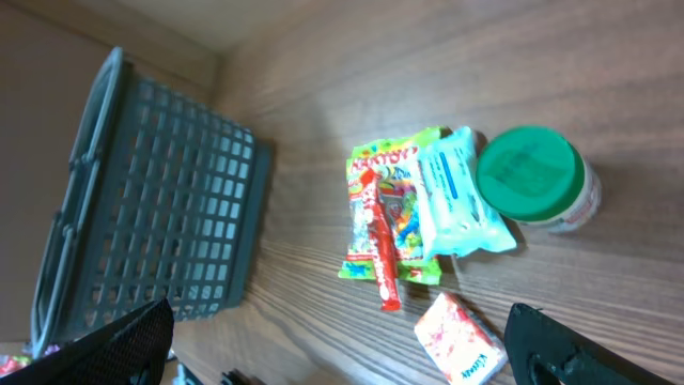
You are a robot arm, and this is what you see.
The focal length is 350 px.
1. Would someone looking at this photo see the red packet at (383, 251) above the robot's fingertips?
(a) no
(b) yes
b
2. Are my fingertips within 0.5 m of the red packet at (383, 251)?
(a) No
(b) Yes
b
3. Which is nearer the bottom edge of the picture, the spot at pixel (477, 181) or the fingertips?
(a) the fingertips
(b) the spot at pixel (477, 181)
a
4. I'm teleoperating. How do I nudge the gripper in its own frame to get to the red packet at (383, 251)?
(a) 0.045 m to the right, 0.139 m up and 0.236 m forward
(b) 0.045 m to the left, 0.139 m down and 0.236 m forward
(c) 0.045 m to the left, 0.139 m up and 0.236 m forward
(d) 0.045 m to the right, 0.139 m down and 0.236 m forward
d
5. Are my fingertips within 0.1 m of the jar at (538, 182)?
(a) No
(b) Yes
a
